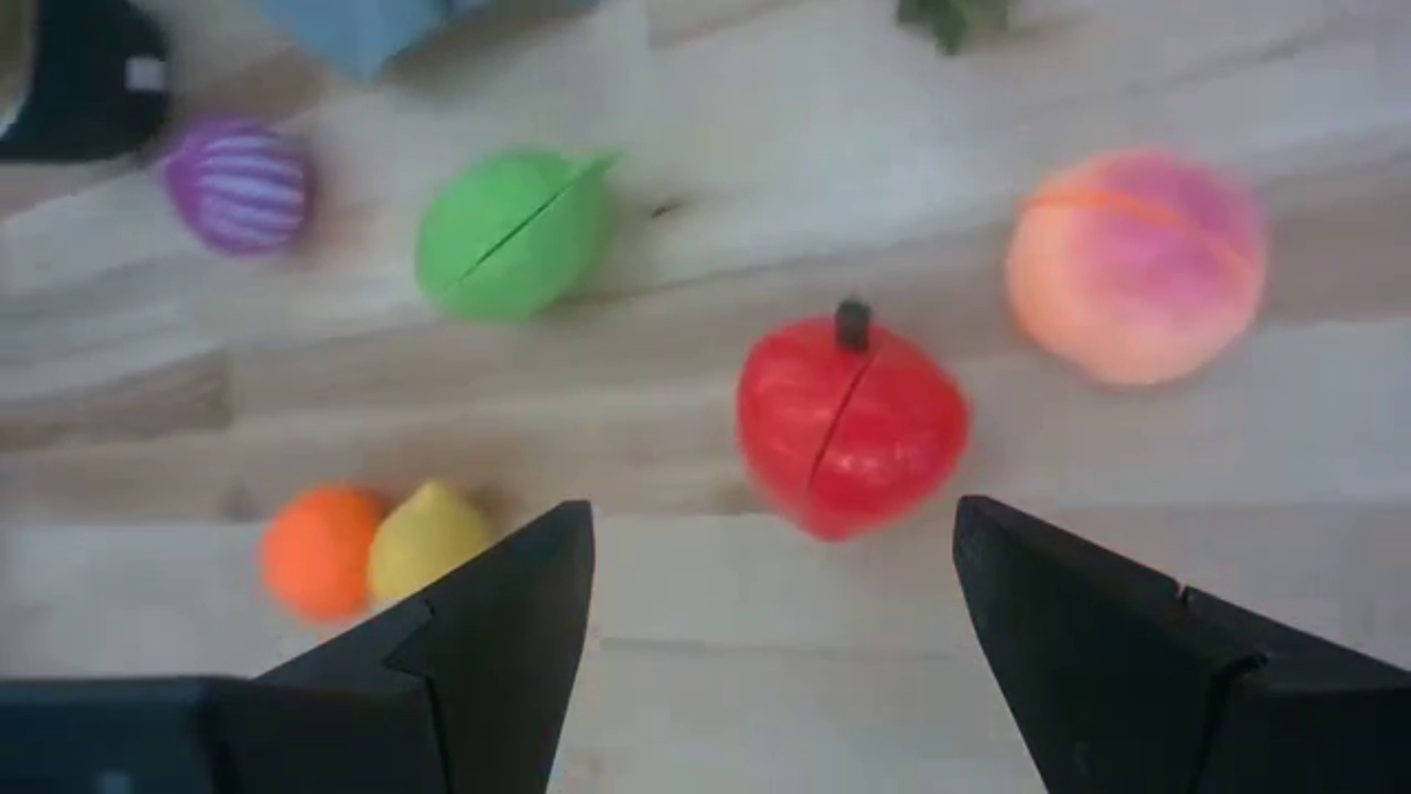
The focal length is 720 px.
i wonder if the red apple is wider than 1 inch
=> yes
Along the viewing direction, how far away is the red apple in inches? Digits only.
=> 6.7
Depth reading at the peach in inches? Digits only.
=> 5.9
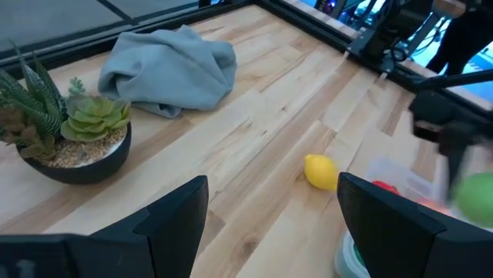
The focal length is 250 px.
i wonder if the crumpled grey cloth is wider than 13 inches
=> no
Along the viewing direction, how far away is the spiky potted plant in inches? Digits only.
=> 9.5
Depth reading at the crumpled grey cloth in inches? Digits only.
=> 14.4
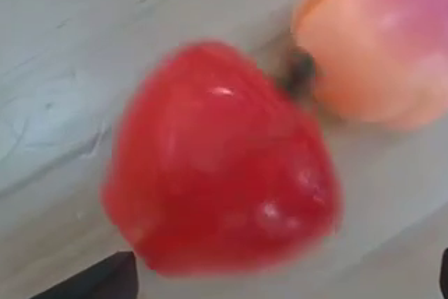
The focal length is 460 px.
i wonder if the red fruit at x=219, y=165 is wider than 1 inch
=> yes
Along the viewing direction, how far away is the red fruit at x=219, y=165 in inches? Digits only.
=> 4.2
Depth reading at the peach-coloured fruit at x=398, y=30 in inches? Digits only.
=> 4.5
